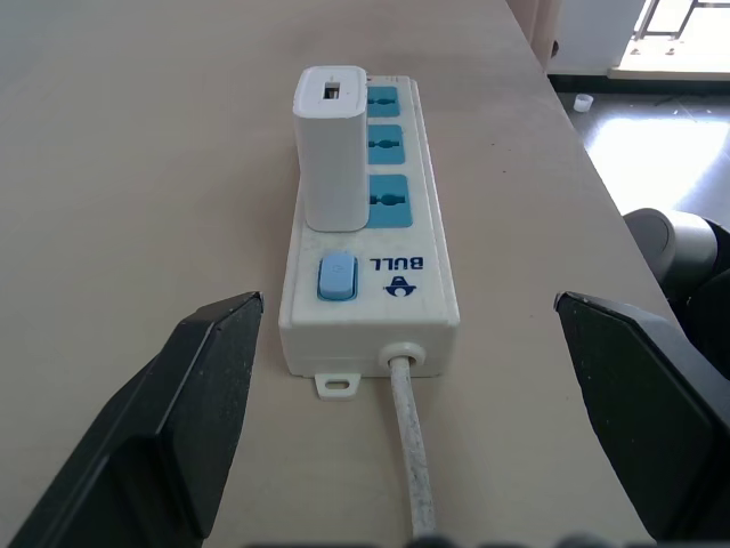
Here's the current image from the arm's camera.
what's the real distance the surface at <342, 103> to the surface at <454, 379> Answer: Approx. 10.3 cm.
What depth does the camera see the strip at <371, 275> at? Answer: Approx. 15.4 cm.
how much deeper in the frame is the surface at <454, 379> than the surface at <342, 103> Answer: Approx. 2.2 cm.
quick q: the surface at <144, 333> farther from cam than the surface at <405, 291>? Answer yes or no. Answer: Yes.
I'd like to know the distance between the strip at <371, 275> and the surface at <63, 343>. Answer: Approx. 12.3 cm.
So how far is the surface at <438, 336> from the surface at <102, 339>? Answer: Approx. 13.0 cm.
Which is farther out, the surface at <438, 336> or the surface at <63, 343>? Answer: The surface at <63, 343>.
